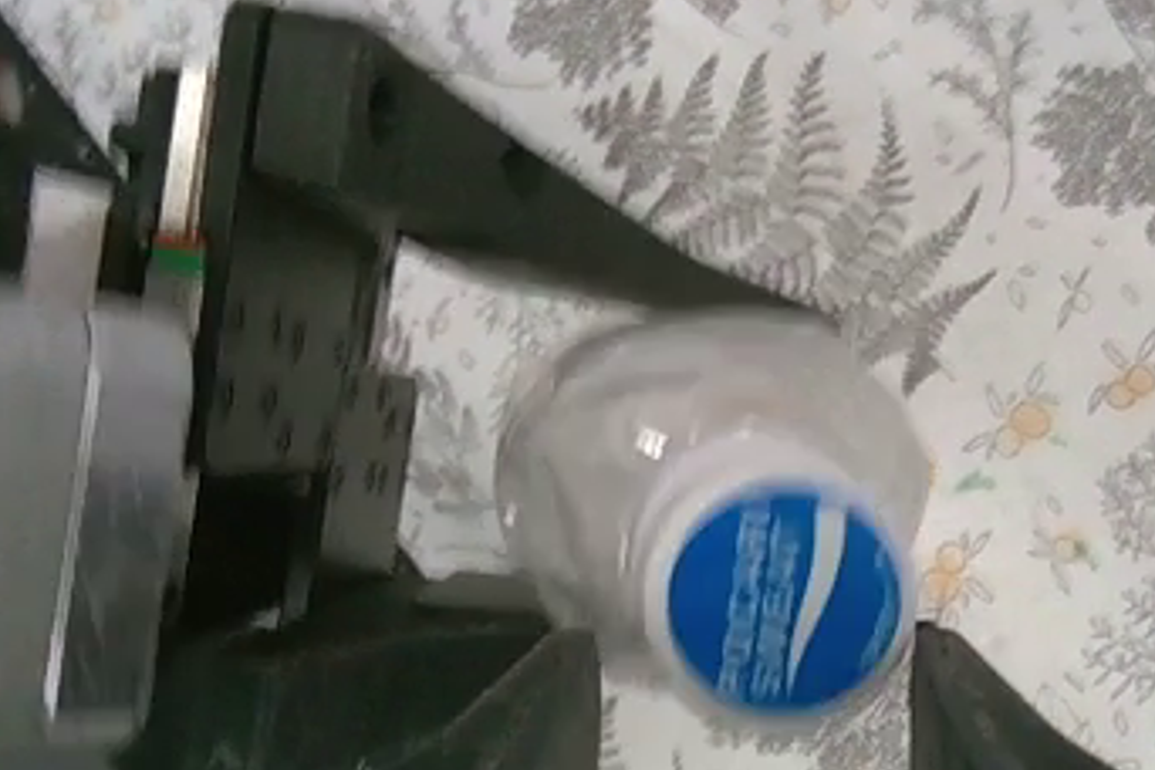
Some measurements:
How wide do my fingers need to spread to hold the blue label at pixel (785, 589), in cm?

2.4 centimeters or so.

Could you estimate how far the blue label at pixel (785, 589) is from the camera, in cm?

Around 13.6 centimeters.

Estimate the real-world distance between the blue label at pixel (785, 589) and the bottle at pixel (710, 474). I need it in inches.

Estimated: 0.6 inches.

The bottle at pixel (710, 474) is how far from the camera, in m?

0.141 meters.

